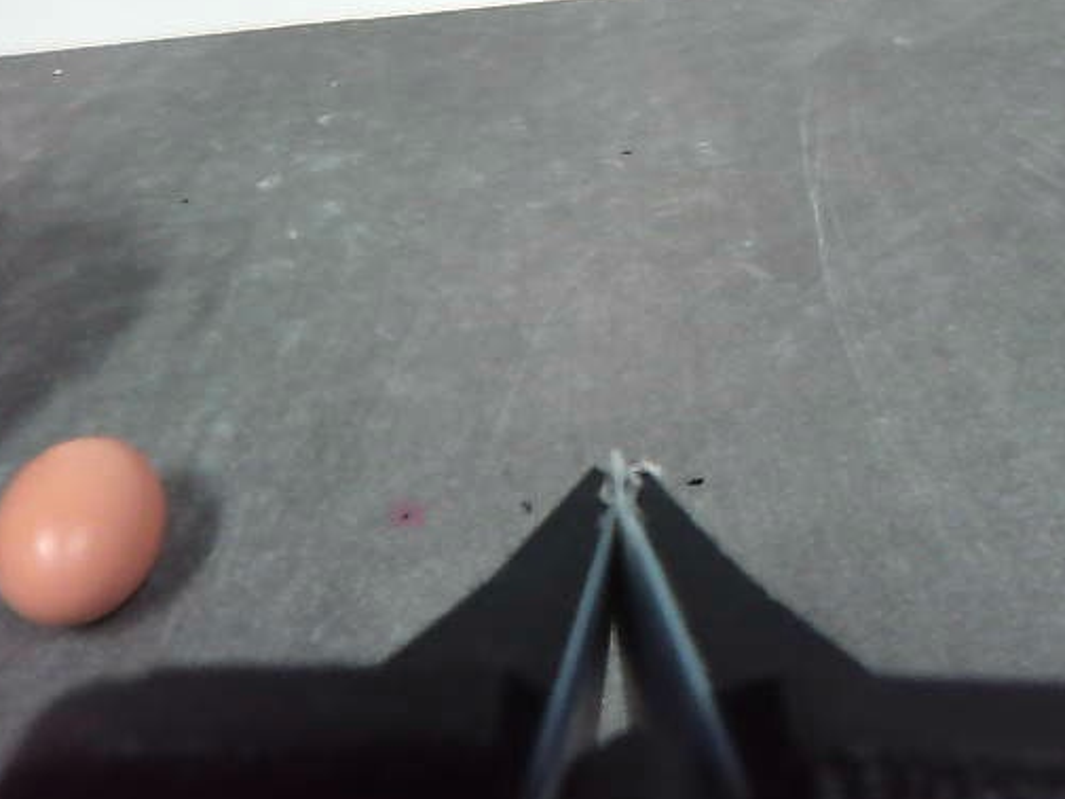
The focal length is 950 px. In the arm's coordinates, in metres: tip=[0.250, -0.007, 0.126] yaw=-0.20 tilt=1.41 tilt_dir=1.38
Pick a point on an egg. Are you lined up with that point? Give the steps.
Egg: pixel (79, 527)
Spot straight below the gripper: below the picture
Gap right in the picture ≈ -0.149 m
Gap up in the picture ≈ 0.084 m
Picture right, in the arm's axes = (cos(yaw), sin(yaw)) = (cos(-0.20), sin(-0.20)) = (0.980, -0.199)
Picture up, in the arm's axes = (-sin(yaw), cos(yaw)) = (0.199, 0.980)
Move = gap right · picture right + gap up · picture up = -0.149 · (0.980, -0.199) + 0.084 · (0.199, 0.980) = (-0.129, 0.112) m
New position = tip + move = (0.250, -0.007) + (-0.129, 0.112) = (0.121, 0.105) m
Length of the move = √((-0.129)² + 0.112²) = 0.171 m
Lined up (within 0.02 m)? 0.171 ≥ 0.02, so no
